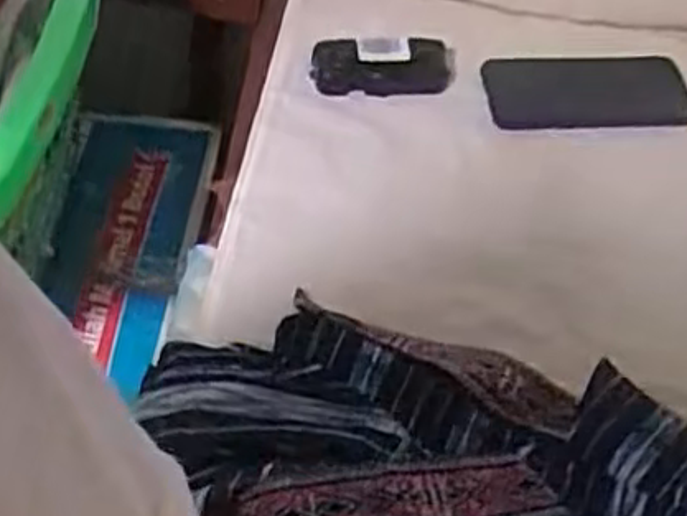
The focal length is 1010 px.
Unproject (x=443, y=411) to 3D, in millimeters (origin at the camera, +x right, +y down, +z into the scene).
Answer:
(60, 92, 594)

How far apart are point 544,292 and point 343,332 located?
6.47 inches

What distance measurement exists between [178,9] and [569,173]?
39.3cm

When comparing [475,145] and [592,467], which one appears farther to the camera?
[475,145]

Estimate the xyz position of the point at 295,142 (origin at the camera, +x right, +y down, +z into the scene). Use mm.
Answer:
(-38, -90, 814)

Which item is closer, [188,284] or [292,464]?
[292,464]

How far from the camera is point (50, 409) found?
0.740ft

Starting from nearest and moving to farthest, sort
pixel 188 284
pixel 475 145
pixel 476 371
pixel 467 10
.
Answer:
pixel 476 371 < pixel 188 284 < pixel 475 145 < pixel 467 10

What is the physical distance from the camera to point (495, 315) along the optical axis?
695mm

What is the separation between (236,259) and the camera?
0.714 meters

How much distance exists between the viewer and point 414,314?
0.694 metres

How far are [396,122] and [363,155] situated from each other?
4.3 cm

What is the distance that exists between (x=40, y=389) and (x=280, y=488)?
33.3cm

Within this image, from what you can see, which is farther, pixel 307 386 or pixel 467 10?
pixel 467 10

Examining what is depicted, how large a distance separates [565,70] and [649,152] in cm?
10.8

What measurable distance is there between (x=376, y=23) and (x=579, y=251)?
1.054 feet

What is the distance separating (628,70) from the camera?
2.750 ft

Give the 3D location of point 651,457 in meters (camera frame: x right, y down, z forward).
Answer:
(0.175, 0.113, 0.565)

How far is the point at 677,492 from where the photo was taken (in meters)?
0.558

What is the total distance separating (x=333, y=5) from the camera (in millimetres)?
911

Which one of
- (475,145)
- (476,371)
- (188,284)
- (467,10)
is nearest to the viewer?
(476,371)

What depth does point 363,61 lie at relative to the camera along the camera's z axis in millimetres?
816

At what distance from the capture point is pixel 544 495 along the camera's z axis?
0.565m
